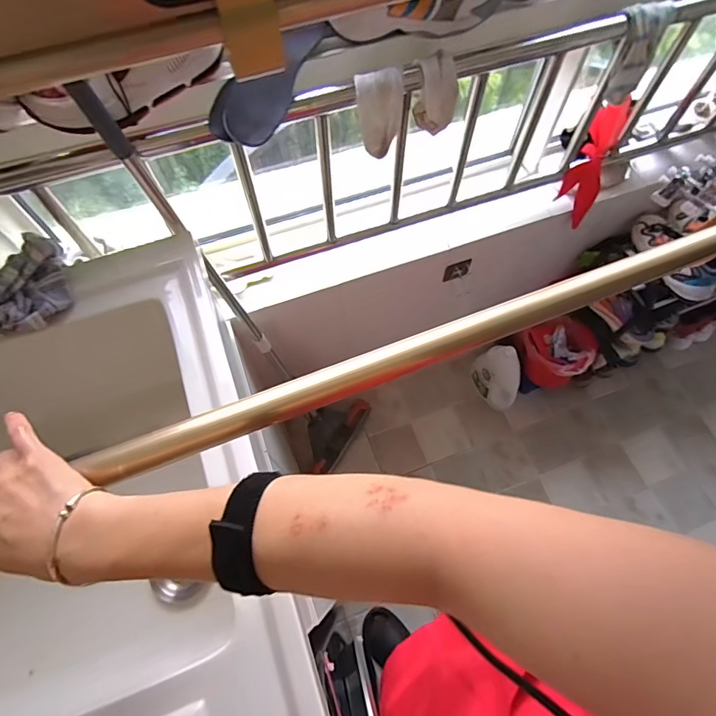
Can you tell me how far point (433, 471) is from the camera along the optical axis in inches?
60.81

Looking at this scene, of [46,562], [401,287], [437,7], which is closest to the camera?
[46,562]

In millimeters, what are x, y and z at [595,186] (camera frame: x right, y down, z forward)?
(561, -404, 1055)

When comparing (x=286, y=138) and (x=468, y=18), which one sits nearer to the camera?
(x=468, y=18)

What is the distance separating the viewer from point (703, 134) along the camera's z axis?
1.171 m

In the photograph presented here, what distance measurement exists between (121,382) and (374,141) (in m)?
0.560

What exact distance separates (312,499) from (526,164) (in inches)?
42.96

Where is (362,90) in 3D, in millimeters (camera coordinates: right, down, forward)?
(6, -383, 640)

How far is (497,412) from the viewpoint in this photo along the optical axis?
1639 mm

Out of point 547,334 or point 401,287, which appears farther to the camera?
point 547,334

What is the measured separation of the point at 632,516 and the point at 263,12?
1788 mm

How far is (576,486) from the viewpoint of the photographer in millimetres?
1539

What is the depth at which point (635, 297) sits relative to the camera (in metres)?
1.198

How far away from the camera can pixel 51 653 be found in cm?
64.8

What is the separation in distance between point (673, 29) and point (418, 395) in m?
1.167

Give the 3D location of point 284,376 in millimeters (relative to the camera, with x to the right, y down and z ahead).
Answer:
(-180, 44, 1100)

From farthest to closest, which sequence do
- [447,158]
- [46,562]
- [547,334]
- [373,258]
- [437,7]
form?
[547,334] > [373,258] > [447,158] > [437,7] > [46,562]

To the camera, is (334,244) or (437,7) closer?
(437,7)

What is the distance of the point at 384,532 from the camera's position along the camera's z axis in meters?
0.214

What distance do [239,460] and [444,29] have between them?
2.164 feet

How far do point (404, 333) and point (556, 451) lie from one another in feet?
2.580

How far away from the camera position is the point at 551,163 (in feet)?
3.557

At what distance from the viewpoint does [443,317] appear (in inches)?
46.80
